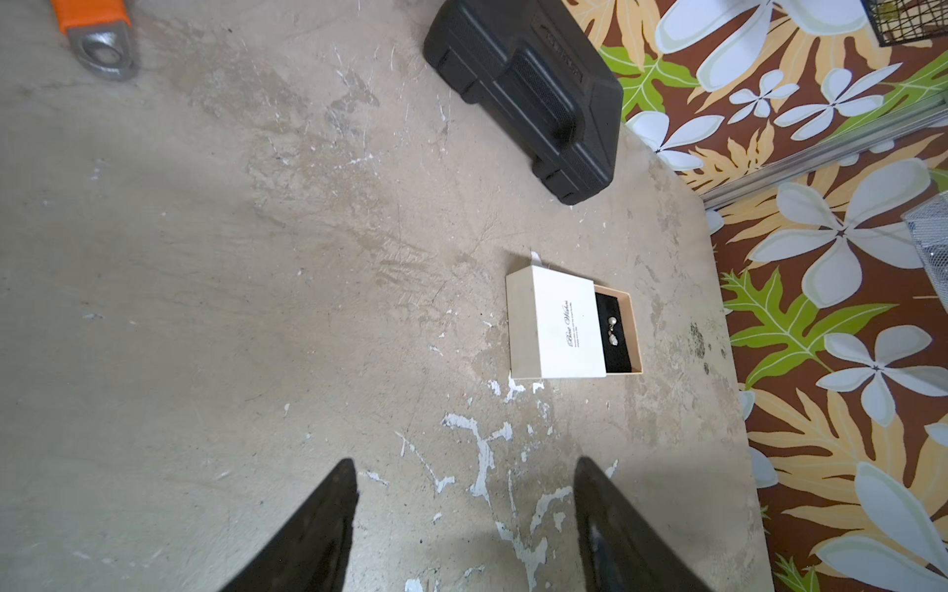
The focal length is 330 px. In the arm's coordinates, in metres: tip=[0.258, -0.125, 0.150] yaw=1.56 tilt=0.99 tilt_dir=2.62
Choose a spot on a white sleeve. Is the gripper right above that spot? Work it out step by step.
White sleeve: pixel (557, 322)
Going straight down, the gripper lands at: (333, 447)
Error right in the image ≈ 0.169 m
Error up in the image ≈ 0.090 m
Image right, in the arm's axes = (cos(yaw), sin(yaw)) = (cos(1.56), sin(1.56)) = (0.011, 1.000)
Image up, in the arm's axes = (-sin(yaw), cos(yaw)) = (-1.000, 0.011)
Move = error right * image right + error up * image up = 0.169 * (0.011, 1.000) + 0.090 * (-1.000, 0.011) = (-0.088, 0.170) m
Goal = tip + move = (0.258, -0.125) + (-0.088, 0.170) = (0.170, 0.045) m
Length of the move = sqrt((-0.088)^2 + 0.170^2) = 0.191 m
Lined up (within 0.02 m)? 0.191 >= 0.02, so no
